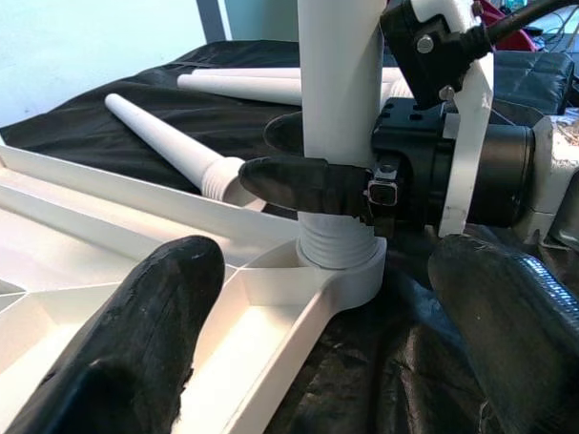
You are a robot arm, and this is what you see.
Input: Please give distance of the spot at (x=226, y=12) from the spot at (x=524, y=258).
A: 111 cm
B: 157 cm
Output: A
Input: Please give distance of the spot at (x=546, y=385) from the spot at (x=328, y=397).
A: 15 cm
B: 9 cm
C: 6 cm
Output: A
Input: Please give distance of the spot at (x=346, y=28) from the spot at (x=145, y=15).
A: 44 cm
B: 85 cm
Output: B
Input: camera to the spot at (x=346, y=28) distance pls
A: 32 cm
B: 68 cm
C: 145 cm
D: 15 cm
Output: D
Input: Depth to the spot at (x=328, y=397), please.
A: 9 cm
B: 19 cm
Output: B
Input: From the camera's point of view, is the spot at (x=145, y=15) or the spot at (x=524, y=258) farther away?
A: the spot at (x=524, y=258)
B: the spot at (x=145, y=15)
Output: B
